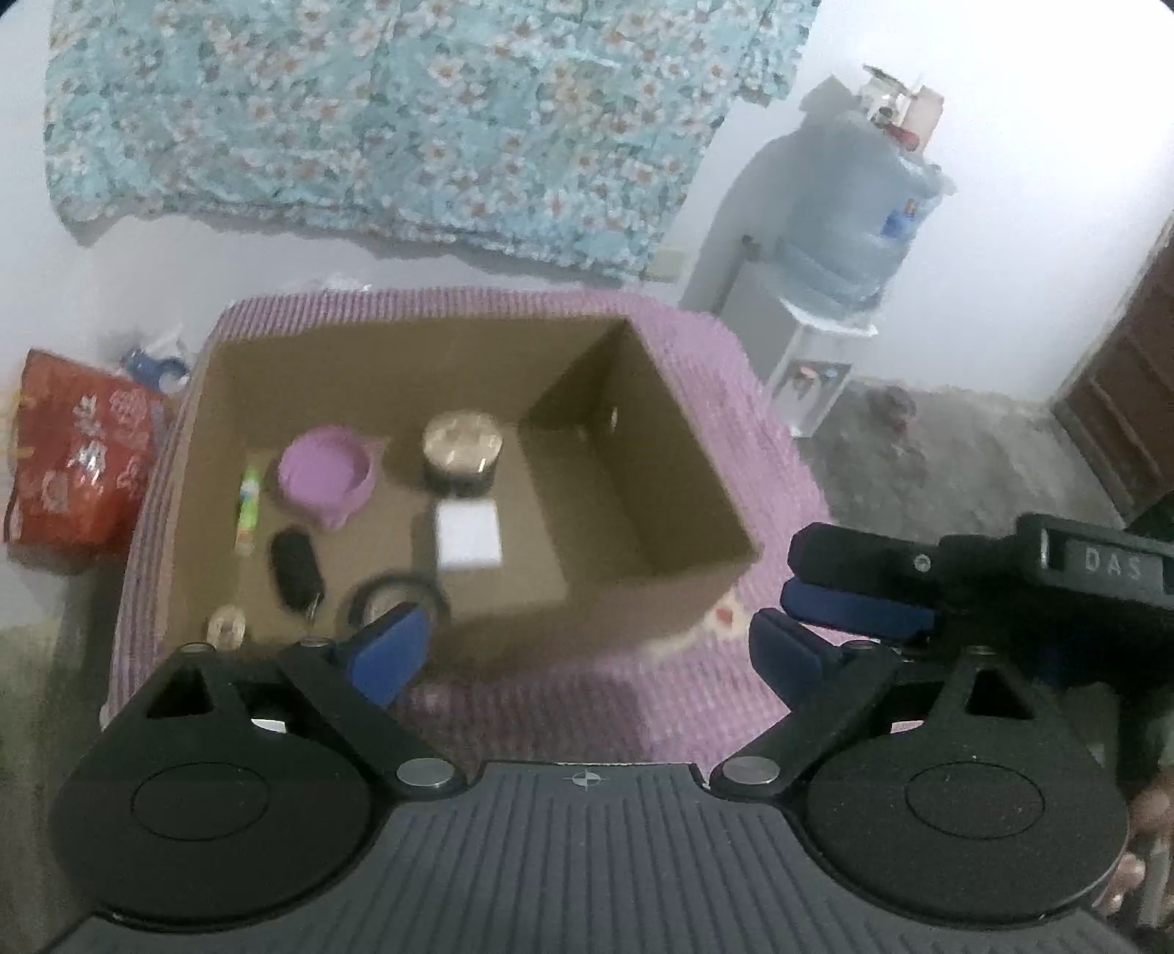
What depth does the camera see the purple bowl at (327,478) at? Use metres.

0.357m

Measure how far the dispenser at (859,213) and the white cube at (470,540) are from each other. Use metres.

0.922m

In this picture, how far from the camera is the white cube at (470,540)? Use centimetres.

33.8cm

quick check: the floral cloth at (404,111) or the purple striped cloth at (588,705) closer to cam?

The purple striped cloth

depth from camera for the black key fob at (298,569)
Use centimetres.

30.7cm

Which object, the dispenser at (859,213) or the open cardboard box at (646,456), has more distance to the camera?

The dispenser

